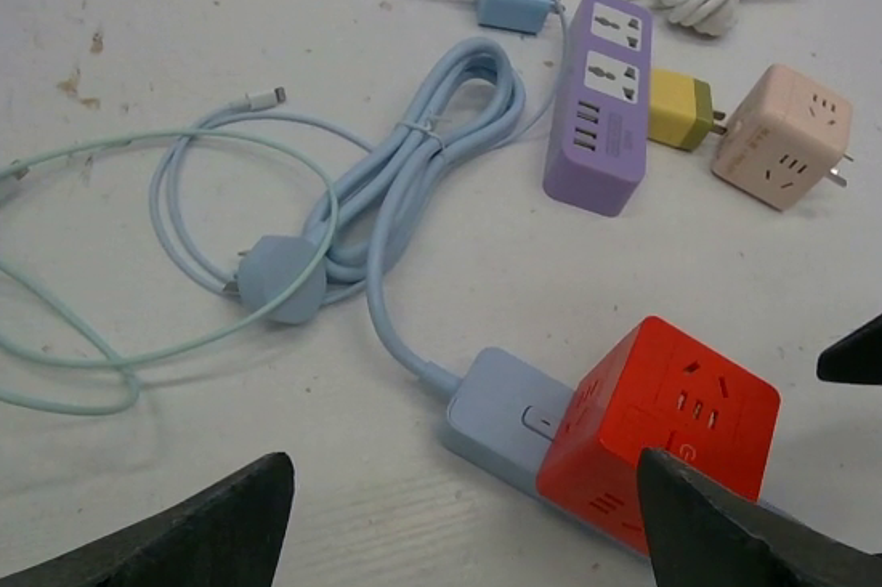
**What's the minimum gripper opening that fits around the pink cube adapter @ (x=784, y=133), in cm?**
~6.8 cm

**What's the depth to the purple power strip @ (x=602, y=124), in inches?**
~13.7 in

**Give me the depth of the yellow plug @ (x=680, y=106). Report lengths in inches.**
~15.0 in

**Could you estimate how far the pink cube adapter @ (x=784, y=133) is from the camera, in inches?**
~14.1 in

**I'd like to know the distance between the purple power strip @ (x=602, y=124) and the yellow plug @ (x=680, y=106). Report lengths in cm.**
~6.8 cm

